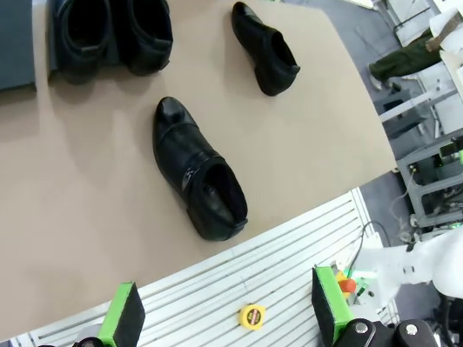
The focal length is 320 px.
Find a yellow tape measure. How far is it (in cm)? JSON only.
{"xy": [251, 315], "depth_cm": 69.8}
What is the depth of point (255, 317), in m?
0.695
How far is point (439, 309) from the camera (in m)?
2.430
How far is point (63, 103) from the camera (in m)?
0.489
